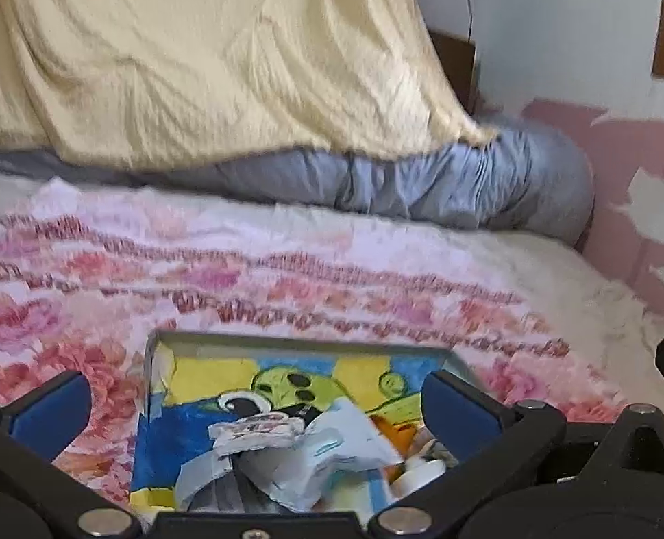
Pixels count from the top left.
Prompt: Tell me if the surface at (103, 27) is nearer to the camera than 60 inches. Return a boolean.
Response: true

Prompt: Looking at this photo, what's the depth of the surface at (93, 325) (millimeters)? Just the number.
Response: 501

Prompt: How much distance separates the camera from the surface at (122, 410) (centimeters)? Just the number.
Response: 41.4

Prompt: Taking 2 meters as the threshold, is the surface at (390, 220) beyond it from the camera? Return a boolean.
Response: false

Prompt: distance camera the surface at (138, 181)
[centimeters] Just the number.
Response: 100.8

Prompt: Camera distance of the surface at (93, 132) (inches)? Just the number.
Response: 37.6

